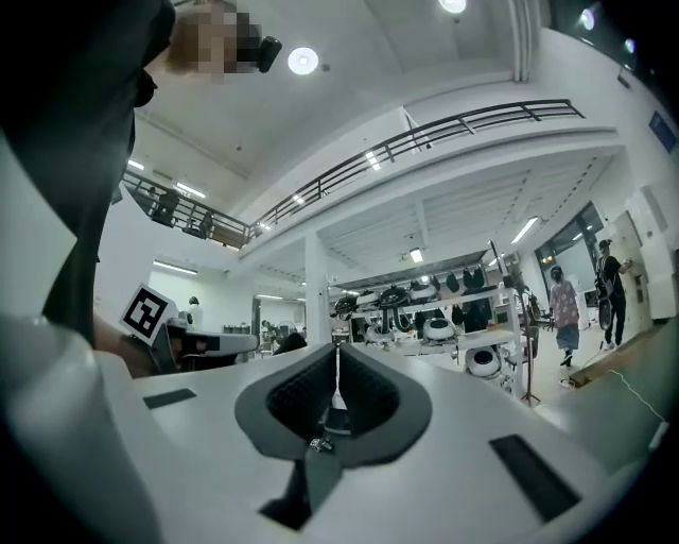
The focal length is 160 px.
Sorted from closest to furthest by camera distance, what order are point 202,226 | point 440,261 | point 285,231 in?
point 440,261, point 285,231, point 202,226

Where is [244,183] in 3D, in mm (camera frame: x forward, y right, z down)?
(4546, -3133, -2826)

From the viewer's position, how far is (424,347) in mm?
1301

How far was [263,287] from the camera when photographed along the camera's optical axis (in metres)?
5.20

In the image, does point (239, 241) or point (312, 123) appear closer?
point (312, 123)

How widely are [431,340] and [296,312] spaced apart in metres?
5.11

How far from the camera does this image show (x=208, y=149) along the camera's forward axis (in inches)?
123.97

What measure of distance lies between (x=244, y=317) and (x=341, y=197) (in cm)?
448.1

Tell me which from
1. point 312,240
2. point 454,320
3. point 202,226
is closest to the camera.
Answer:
point 454,320

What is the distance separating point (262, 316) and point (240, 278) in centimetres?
139.1

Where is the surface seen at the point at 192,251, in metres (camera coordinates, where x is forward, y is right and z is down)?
(2.811, -3.220, -0.368)

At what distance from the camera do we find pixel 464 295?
124.4 centimetres

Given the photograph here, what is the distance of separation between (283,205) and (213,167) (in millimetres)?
3134

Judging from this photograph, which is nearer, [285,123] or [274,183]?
[285,123]

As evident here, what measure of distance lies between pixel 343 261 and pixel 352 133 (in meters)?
3.14

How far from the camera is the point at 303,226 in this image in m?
2.44

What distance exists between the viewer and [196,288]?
340.0 centimetres

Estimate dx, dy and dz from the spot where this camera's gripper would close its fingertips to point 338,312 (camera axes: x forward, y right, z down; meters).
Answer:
(1.804, 0.013, 0.495)

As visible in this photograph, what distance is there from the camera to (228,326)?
12.756 feet

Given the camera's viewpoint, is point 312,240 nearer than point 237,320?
Yes

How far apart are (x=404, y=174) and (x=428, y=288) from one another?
132.5cm

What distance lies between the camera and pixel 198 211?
3014mm

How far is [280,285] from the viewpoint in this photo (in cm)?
525.1

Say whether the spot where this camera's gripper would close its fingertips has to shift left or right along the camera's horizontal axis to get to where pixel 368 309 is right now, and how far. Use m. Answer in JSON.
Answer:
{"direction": "right", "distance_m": 0.328}

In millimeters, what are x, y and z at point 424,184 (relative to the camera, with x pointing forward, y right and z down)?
(1504, 938, -907)

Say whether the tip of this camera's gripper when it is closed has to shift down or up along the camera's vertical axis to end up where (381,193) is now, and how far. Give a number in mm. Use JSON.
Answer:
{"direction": "up", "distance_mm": 939}

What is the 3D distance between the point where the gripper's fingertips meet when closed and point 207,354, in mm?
163
